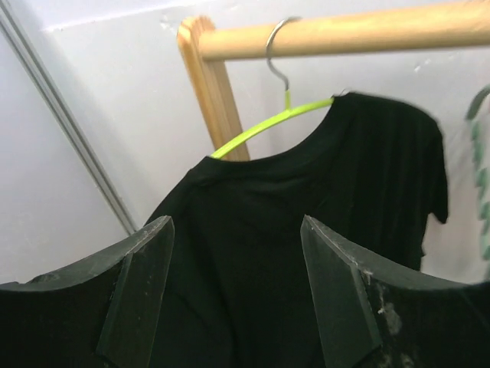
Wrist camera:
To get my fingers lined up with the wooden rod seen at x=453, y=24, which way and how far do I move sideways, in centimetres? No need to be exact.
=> right: 14
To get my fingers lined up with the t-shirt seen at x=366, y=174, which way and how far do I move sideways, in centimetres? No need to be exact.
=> right: 15
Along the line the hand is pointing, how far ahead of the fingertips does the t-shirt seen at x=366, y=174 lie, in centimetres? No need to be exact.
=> 16
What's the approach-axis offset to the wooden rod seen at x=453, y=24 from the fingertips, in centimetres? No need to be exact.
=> 12
